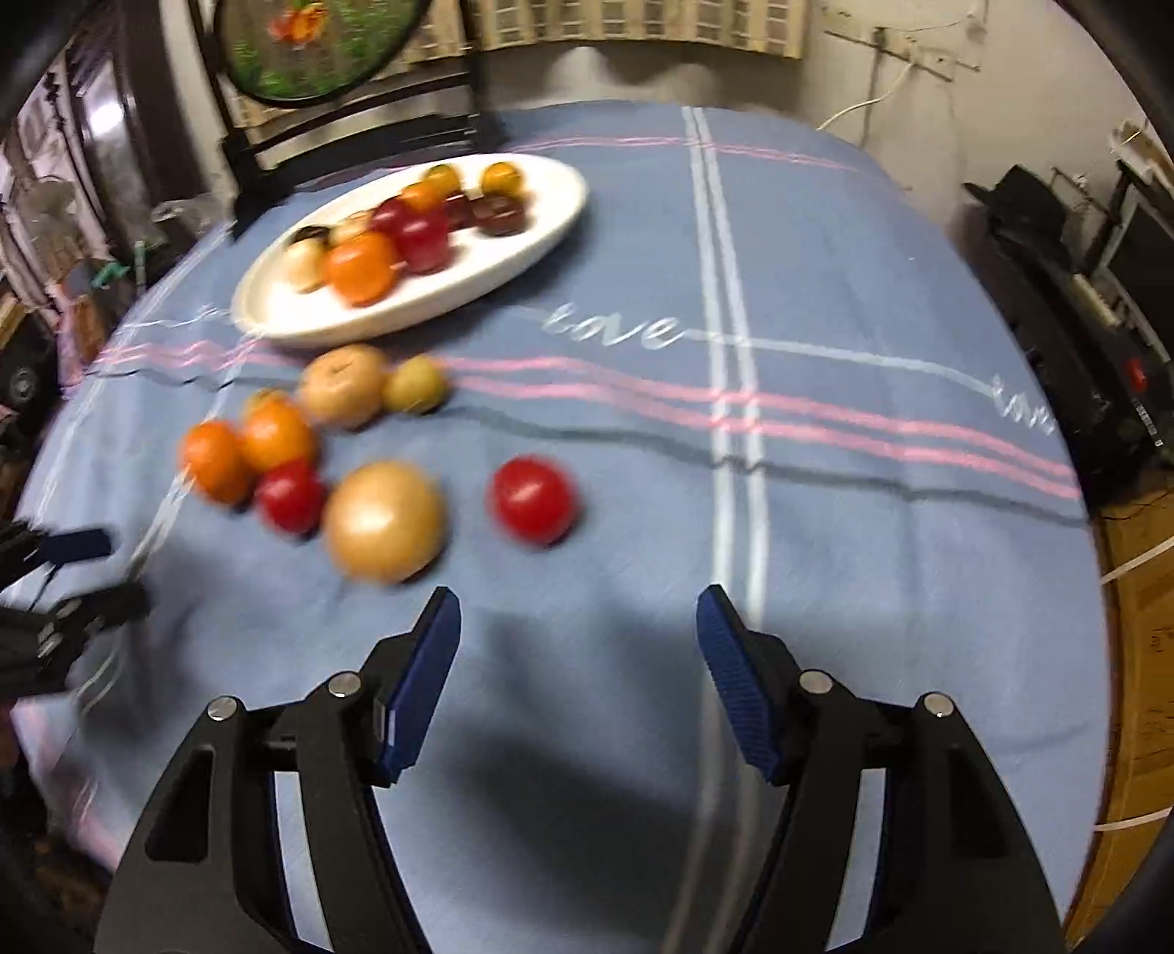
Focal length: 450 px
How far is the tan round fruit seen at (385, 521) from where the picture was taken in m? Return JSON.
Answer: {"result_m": 0.141}
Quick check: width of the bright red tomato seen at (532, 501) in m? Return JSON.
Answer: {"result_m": 0.031}
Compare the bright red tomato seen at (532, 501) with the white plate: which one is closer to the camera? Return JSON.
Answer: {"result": "bright red tomato"}
